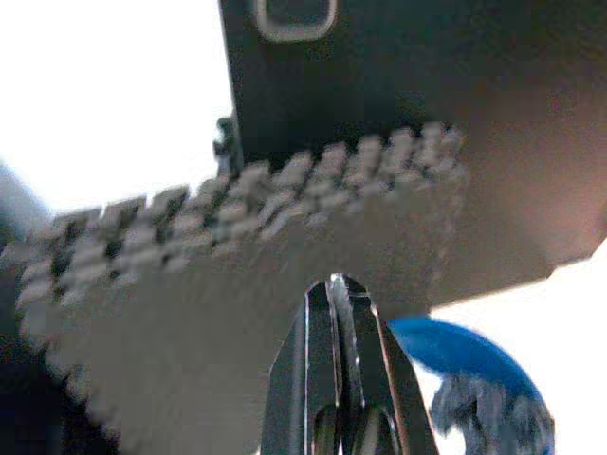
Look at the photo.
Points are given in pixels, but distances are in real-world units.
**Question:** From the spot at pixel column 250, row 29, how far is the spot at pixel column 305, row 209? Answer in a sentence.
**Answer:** From the spot at pixel column 250, row 29 to the spot at pixel column 305, row 209 it is 21.4 cm.

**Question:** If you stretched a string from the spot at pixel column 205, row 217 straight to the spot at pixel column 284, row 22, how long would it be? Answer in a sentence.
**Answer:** As the crow flies, the spot at pixel column 205, row 217 to the spot at pixel column 284, row 22 is 22.8 cm.

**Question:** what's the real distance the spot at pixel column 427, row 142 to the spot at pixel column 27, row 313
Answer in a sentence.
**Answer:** The spot at pixel column 427, row 142 and the spot at pixel column 27, row 313 sit about 54.0 cm from each other.

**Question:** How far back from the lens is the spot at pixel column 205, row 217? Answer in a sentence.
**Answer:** The spot at pixel column 205, row 217 has a depth from the camera of 44.8 cm.

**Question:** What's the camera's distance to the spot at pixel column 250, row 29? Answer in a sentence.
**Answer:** Seen from the camera, the spot at pixel column 250, row 29 lies at a depth of 43.0 cm.

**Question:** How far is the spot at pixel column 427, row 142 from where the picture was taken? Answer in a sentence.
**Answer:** The estimated depth of the spot at pixel column 427, row 142 from the camera is 56.7 cm.

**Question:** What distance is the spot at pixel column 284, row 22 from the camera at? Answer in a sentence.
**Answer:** Seen from the camera, the spot at pixel column 284, row 22 lies at a depth of 39.3 cm.

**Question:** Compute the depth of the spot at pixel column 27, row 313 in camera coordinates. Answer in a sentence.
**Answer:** The spot at pixel column 27, row 313 is at a depth of 39.0 cm.

